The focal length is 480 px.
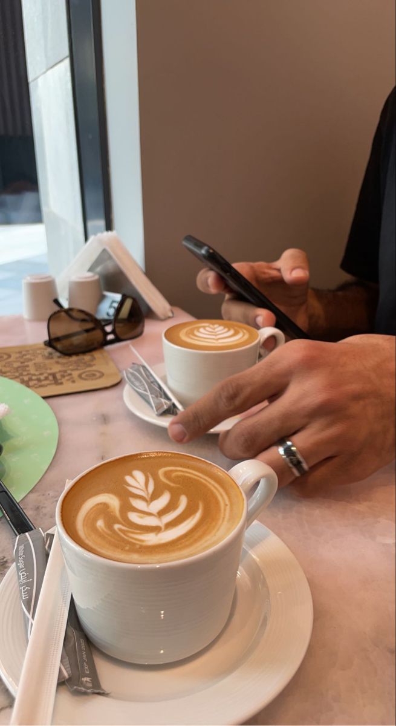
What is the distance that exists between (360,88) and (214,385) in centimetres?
114

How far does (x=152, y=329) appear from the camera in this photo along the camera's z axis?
3.32 ft

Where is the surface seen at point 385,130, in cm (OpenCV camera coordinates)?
(44, -55, 115)

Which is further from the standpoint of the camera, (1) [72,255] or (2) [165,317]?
(1) [72,255]

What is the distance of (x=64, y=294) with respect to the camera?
113cm

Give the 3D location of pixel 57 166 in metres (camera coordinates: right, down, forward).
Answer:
(-0.34, -0.48, 1.17)

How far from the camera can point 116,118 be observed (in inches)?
44.6

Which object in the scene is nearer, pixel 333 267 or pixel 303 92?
pixel 303 92

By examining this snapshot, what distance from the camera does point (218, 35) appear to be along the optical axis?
1.06 meters

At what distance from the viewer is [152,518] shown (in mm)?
312

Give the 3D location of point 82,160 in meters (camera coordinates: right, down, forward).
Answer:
(-0.30, -0.53, 1.26)

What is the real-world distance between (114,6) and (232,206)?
0.49m

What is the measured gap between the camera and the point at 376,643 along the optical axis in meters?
0.35

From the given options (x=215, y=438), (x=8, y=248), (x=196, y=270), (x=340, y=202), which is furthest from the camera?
(x=340, y=202)

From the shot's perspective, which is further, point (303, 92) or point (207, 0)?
point (303, 92)

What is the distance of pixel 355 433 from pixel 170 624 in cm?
31

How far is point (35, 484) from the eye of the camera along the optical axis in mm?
495

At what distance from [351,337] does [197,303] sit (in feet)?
2.22

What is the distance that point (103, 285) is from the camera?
1.14 meters

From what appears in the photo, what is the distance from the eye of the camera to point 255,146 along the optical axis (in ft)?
3.94

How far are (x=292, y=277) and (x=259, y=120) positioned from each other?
0.54 m

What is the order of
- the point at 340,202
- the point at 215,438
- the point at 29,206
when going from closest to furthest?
1. the point at 215,438
2. the point at 29,206
3. the point at 340,202

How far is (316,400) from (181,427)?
0.14 m
